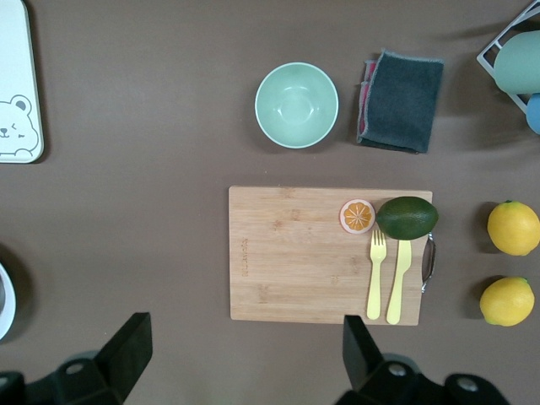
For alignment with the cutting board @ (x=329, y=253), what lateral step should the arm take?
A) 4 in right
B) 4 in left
A)
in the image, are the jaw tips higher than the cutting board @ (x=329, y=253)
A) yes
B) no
B)
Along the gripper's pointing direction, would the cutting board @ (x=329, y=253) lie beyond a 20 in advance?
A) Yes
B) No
B)
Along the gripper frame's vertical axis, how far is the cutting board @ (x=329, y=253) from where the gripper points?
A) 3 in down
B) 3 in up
A)
